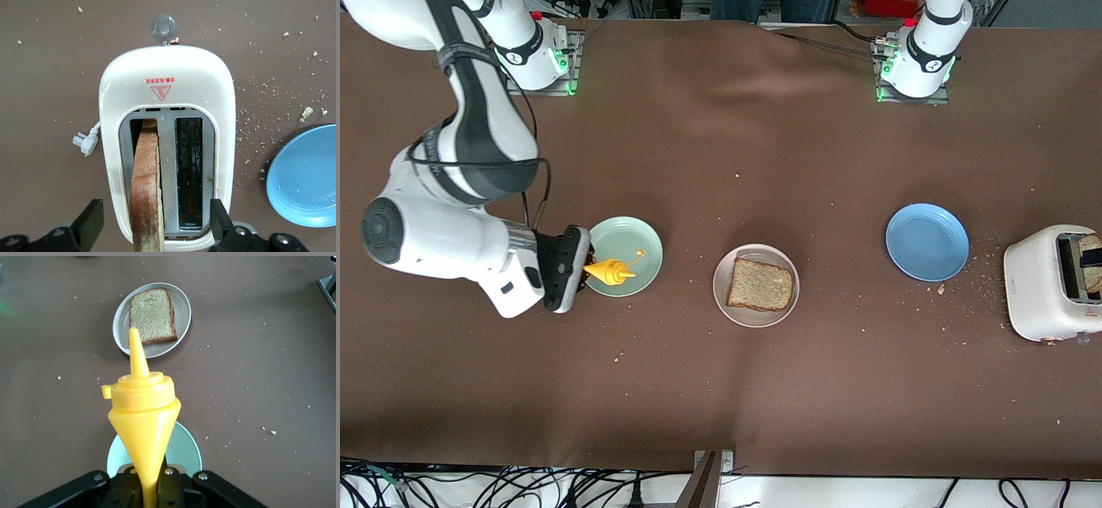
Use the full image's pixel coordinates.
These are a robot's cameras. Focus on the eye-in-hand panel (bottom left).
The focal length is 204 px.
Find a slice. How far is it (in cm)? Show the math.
Position in the image: (152, 316)
Opposite edges: (129, 320), (173, 313)
Size in the image = sqrt((173 - 129)**2 + (320 - 313)**2) = 45 px
Real size ~ 11.1 cm
Depth = focal length * real size / size in the image = 204 * 11.1 / 45 = 50.3 cm
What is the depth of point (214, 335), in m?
0.45
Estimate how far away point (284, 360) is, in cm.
39.4
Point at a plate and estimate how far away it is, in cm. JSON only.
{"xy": [182, 310], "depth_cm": 47.5}
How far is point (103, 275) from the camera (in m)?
0.59
